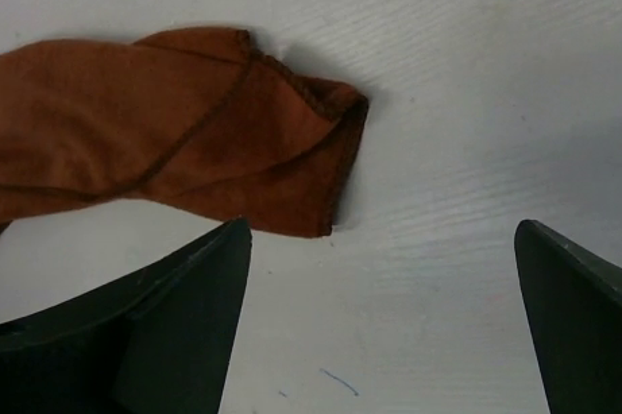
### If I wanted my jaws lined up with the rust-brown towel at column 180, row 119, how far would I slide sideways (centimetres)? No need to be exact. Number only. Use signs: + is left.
9

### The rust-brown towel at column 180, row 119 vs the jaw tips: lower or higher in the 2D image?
higher

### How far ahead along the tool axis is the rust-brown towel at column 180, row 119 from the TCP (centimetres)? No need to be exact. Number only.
9

